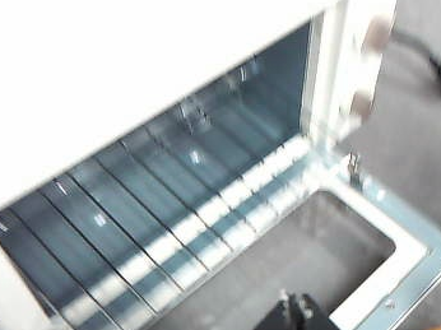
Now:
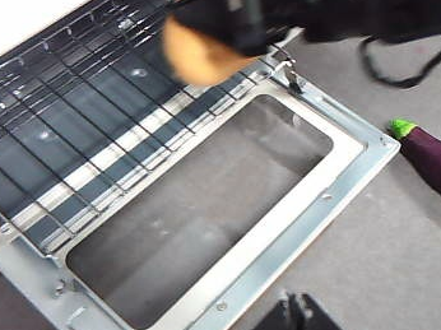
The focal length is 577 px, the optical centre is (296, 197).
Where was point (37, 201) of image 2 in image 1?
[89, 293]
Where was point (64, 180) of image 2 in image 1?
[119, 272]
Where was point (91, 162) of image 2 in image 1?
[147, 253]
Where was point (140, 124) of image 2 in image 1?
[198, 214]
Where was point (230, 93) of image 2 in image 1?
[289, 186]
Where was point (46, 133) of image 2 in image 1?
[101, 218]
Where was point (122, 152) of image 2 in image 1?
[180, 245]
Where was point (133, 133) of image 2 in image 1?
[190, 224]
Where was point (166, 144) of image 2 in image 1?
[224, 239]
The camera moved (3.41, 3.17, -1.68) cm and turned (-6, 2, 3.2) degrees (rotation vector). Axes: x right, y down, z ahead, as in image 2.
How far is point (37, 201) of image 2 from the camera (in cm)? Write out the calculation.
Match in image 1: (89, 293)
Lens distortion: small
Corrected for the turn = (89, 293) rotated by (6, -2, -3.2) degrees = (73, 245)
Shift in y = 245 - 201 = 44 px
Pixels from centre = 245 - 197 = 48 px
Depth = (focal length × move down - pixels from centre × move ahead) / shift = (577 × 3.17 - 48 × (-1.68)) / 44 = (1829.09 - (-80.64)) / 44 = 1909.73 / 44 = 43.4 cm
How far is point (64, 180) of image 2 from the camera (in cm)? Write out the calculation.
Match in image 1: (119, 272)
Lens distortion: small
Corrected for the turn = (119, 272) rotated by (6, -2, -3.2) degrees = (101, 222)
Shift in y = 222 - 180 = 42 px
Pixels from centre = 222 - 197 = 25 px
Depth = (focal length × move down - pixels from centre × move ahead) / shift = (577 × 3.17 - 25 × (-1.68)) / 42 = (1829.09 - (-42)) / 42 = 1871.09 / 42 = 44.5 cm
